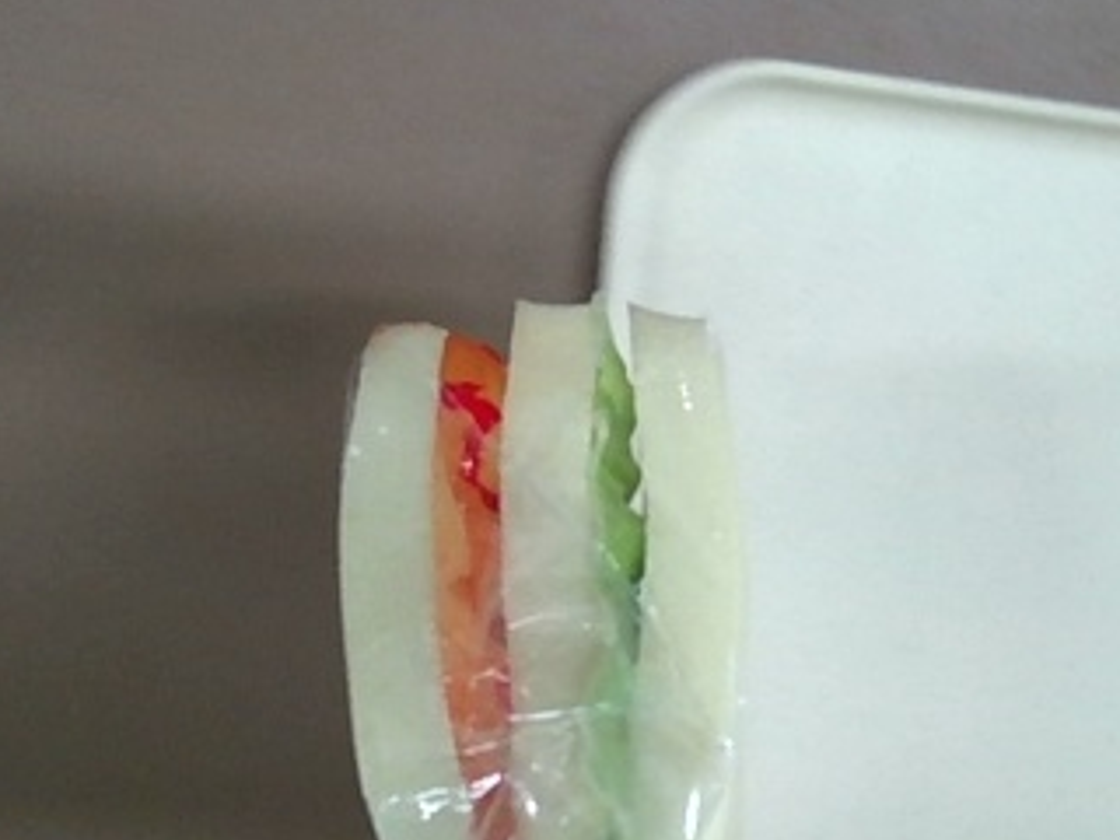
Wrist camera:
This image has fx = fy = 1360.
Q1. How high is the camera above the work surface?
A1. 31.7 centimeters.

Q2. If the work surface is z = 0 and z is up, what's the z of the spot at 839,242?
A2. 0.0 centimeters.

